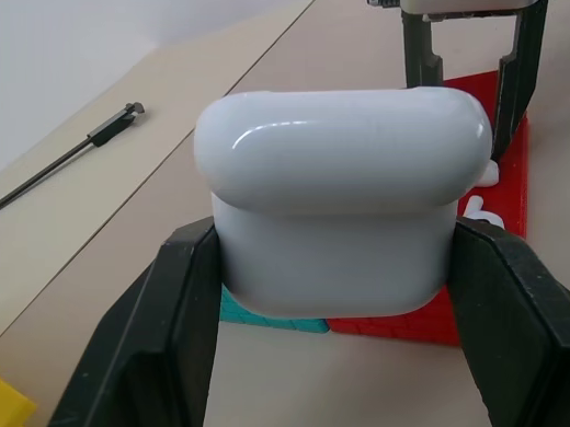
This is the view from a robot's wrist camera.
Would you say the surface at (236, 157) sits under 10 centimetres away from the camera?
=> yep
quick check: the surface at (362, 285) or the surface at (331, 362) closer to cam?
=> the surface at (362, 285)
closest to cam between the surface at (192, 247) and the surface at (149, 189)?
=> the surface at (192, 247)
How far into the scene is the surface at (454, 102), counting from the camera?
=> 7.1 centimetres
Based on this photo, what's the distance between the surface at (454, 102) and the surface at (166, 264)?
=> 5.6 centimetres
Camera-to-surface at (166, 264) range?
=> 7.6 centimetres
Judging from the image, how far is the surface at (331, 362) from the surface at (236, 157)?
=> 11.8 centimetres
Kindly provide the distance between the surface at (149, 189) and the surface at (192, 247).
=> 30.2 centimetres
